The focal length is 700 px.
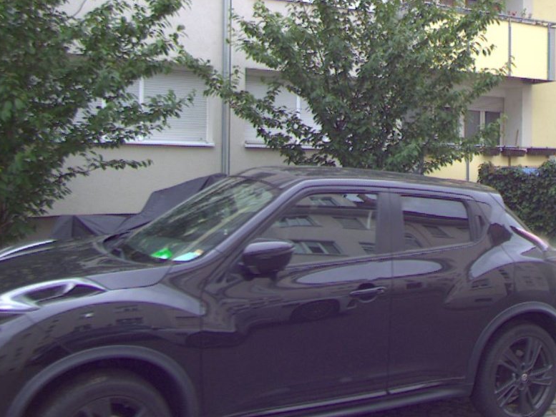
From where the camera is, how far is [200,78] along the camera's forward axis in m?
13.1

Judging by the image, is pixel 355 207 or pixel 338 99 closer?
pixel 355 207

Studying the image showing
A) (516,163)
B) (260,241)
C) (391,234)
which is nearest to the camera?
(260,241)

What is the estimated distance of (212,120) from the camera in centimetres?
1299

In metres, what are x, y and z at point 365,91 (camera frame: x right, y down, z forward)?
(1.31, -1.67, 10.35)

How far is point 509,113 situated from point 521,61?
61.4 inches

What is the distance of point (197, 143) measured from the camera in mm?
12925

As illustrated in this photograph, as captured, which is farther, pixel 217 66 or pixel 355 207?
pixel 217 66

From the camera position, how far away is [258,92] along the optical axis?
11058 mm

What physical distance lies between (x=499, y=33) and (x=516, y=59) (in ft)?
2.33

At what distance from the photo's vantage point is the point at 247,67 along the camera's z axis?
13534 mm

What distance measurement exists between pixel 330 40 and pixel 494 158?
17.7 ft

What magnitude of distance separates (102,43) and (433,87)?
4784 mm

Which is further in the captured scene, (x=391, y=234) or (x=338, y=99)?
(x=338, y=99)

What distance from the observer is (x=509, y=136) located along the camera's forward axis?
16.2 metres

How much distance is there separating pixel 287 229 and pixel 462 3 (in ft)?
25.2

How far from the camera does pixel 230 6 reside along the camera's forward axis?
13.0 m

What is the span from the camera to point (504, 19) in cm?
1460

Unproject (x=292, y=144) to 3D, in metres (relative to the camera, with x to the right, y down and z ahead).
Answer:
(0.25, -0.99, 11.29)

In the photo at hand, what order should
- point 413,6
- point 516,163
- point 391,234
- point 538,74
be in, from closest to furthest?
point 391,234 < point 413,6 < point 516,163 < point 538,74

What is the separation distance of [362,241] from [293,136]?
9792 millimetres

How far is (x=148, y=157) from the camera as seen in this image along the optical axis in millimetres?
12609

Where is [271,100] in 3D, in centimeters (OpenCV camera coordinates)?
(-8, -169, 1144)
